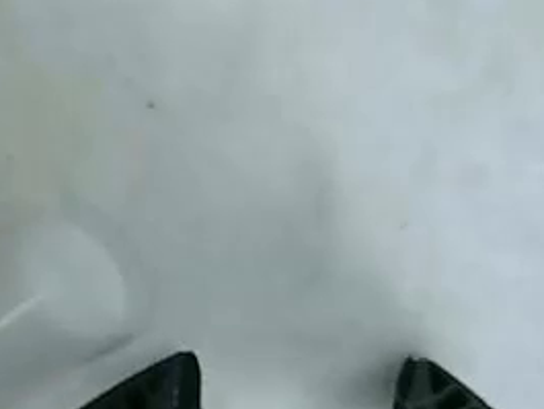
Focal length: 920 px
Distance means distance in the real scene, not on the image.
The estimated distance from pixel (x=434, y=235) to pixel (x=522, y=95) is 0.9 inches.
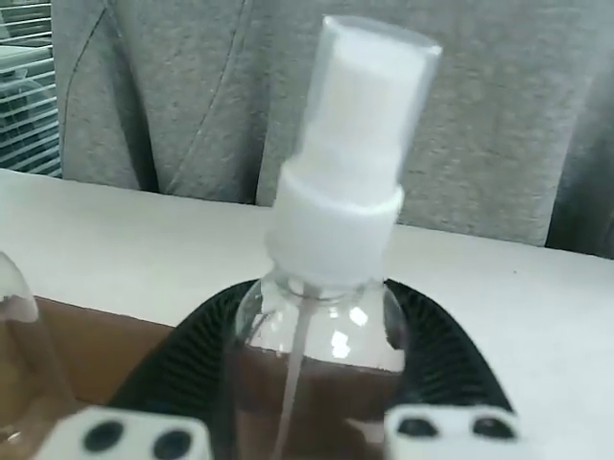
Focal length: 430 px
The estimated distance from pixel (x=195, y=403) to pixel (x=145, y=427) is 0.6 inches.
